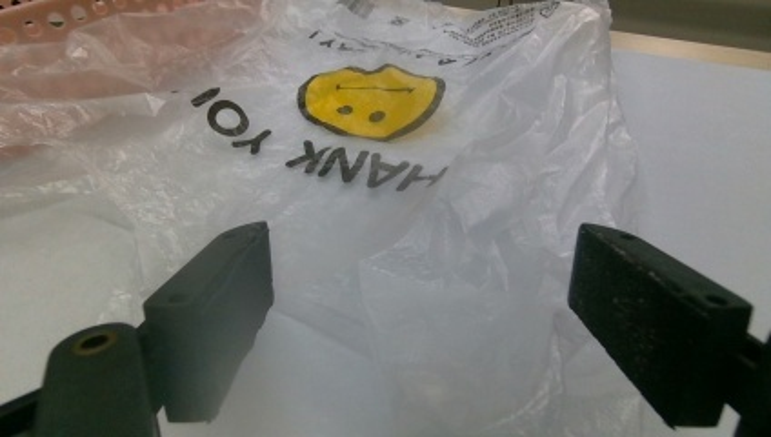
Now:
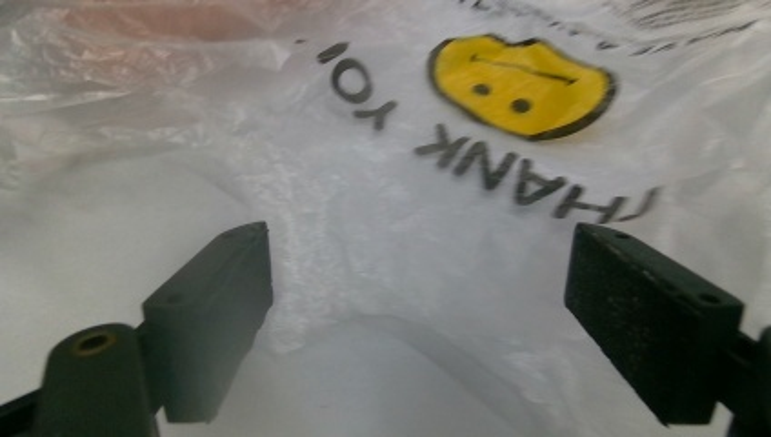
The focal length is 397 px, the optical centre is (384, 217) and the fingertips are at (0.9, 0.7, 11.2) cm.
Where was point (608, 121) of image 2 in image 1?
[440, 114]
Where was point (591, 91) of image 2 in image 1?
[425, 94]
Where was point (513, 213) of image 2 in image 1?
[369, 196]
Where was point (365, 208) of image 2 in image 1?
[242, 214]
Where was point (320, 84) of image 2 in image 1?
[198, 124]
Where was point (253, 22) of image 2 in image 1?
[134, 82]
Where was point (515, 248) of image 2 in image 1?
[374, 222]
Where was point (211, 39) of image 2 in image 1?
[90, 97]
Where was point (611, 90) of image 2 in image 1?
[440, 90]
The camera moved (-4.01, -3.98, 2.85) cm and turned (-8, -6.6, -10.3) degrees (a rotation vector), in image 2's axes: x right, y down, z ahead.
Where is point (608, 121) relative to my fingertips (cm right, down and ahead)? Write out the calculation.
In image 1: (440, 114)
Lens distortion: small
With the camera's turn undone = (440, 114) rotated by (8, 6.6, 10.3) degrees = (516, 66)
Disparity in x = 516 - 608 = -92 px
Pixels from centre = 516 - 384 = 132 px
Depth = (focal length · move right - pixels from centre · move ahead) / disparity = (397 · (-4.01) - 132 · 2.85) / (-92) = (-1591.97 - 376.2) / (-92) = -1968.17 / (-92) = 21.4 cm
Right of the camera ≈ 12.2 cm
Down from the camera ≈ -5.3 cm
Offset = (right, down, depth) - fingertips = (12.2, -5.3, 21.4) - (0.9, 0.7, 11.2) = (11.3, -6.0, 10.2) cm
Would closing now pinch that exact spot? no
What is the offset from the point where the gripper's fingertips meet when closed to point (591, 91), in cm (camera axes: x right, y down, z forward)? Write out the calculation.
In image 1: (425, 94)
Lens distortion: small
With the camera's turn undone = (425, 94) rotated by (8, 6.6, 10.3) degrees = (504, 41)
Disparity in x = 504 - 591 = -87 px
Pixels from centre = 504 - 384 = 120 px
Depth = (focal length · move right - pixels from centre · move ahead) / disparity = (397 · (-4.01) - 120 · 2.85) / (-87) = (-1591.97 - 342) / (-87) = -1933.97 / (-87) = 22.2 cm
Right of the camera = (x - centre x) · depth / focal length = (591 - 384) · 22.2 / 397 = 11.6 cm
Down from the camera = (y - centre y) · depth / focal length = (91 - 217) · 22.2 / 397 = -7.0 cm
Offset = (right, down, depth) - fingertips = (11.6, -7.0, 22.2) - (0.9, 0.7, 11.2) = (10.7, -7.7, 11.0) cm
Would closing now pinch that exact spot? no
